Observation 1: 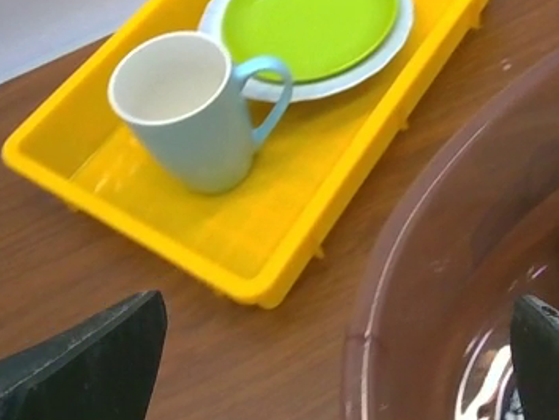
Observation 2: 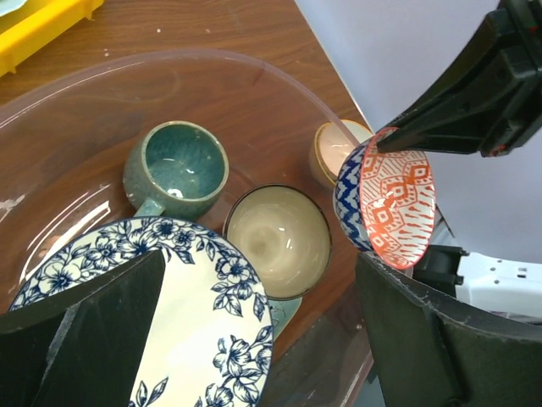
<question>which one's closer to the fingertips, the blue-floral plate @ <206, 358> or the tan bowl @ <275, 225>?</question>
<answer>blue-floral plate</answer>
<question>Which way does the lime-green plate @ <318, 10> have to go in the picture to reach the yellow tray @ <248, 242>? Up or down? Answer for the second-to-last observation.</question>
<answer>down</answer>
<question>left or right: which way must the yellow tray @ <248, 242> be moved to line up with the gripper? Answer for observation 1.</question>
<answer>right</answer>
